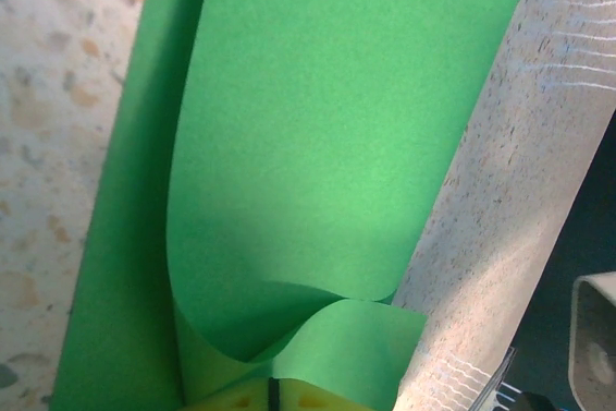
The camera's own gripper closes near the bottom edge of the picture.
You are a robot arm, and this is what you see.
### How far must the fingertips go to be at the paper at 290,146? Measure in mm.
55 mm

